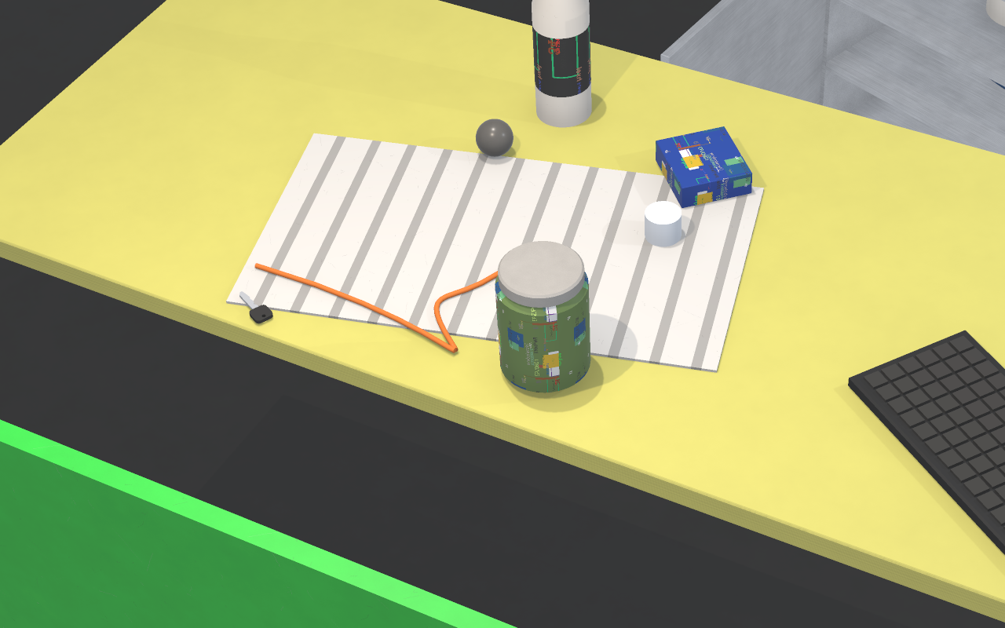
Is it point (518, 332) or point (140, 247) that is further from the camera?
point (140, 247)

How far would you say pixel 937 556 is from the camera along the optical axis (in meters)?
1.759

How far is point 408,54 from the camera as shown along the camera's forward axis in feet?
7.669

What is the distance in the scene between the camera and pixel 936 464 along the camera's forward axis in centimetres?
181.8

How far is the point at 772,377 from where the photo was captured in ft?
6.322

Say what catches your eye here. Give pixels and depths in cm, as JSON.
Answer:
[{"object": "box", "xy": [703, 167], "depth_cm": 211.4}]

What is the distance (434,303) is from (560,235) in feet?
0.517

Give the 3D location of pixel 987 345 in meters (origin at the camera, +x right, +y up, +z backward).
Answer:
(0.454, -0.030, -1.945)

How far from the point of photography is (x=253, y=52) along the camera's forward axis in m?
2.354

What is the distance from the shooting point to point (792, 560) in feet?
9.765

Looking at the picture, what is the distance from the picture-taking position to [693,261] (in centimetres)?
204.9

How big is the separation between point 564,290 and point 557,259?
42 mm

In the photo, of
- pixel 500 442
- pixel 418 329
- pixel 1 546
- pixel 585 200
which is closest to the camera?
pixel 1 546

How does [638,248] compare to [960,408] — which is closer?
[960,408]

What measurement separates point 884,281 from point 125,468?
1.521 m

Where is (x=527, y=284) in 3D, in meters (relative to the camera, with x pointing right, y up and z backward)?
(0.022, 0.026, -1.852)

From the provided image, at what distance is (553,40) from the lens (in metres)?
2.150

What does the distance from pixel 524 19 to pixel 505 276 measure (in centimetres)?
222.1
